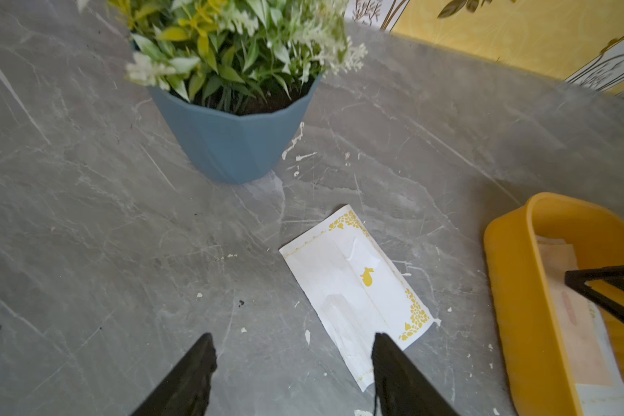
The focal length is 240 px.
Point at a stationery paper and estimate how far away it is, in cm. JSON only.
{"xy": [365, 301], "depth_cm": 24.3}
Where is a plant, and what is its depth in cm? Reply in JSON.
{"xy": [230, 53], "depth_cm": 13.0}
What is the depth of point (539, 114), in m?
0.43
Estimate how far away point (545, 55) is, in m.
0.48
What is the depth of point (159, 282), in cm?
21.3
